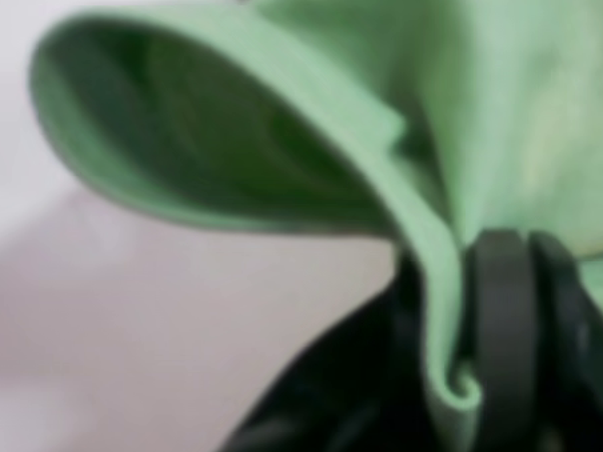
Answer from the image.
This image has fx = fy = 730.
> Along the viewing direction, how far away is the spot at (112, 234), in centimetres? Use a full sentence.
The depth of the spot at (112, 234) is 18.5 centimetres.
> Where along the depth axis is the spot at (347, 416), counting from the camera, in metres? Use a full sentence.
From where the picture was taken, the spot at (347, 416) is about 0.085 metres away.
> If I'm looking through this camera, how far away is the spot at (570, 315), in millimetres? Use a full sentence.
The depth of the spot at (570, 315) is 89 millimetres.
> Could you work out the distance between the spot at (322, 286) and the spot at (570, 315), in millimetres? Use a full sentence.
Taking depth into account, the spot at (322, 286) and the spot at (570, 315) are 87 millimetres apart.
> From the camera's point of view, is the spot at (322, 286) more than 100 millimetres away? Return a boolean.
true
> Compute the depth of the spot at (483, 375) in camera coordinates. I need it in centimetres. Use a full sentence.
From the viewpoint of this photo, the spot at (483, 375) is 8.5 centimetres away.
